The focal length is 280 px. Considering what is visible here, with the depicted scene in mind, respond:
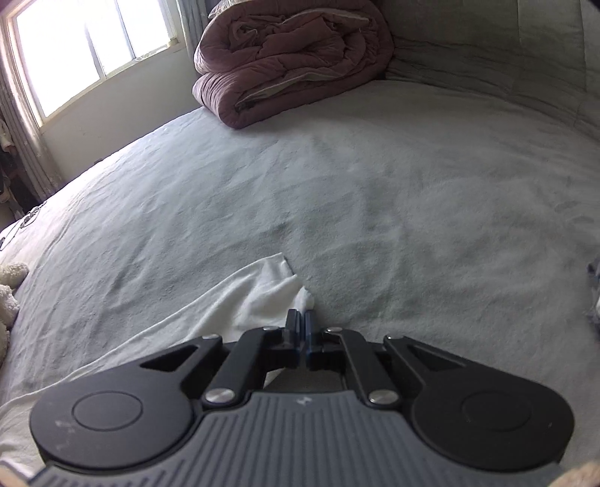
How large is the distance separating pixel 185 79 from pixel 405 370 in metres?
2.281

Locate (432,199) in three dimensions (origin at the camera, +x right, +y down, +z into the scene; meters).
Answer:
(0.119, -0.045, 0.232)

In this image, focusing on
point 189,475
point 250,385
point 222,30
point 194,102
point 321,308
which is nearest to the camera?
point 189,475

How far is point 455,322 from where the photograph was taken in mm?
147

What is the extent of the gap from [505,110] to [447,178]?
9.99 inches

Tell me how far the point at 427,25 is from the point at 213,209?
0.644 metres

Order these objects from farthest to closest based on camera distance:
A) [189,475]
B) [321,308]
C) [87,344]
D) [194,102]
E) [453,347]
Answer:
[194,102], [87,344], [321,308], [453,347], [189,475]

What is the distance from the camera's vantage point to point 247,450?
4.0 centimetres

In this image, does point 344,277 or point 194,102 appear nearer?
point 344,277

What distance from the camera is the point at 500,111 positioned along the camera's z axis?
326 mm

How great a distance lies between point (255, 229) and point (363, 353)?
19.9 cm

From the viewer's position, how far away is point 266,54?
1.725ft

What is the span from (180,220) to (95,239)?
19.3cm

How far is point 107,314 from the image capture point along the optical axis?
22.6 cm

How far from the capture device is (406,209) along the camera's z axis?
9.14 inches

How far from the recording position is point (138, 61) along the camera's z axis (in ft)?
4.919

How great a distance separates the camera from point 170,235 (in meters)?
0.300

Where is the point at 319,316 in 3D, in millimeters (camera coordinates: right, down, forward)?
(11, 44, 176)

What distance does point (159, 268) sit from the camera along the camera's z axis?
0.851 feet

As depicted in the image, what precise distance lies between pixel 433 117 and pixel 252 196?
30.3 centimetres

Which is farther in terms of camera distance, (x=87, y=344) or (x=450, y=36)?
(x=450, y=36)

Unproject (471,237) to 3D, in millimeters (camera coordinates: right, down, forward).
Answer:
(132, -9, 189)

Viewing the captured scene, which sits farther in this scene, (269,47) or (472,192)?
(269,47)
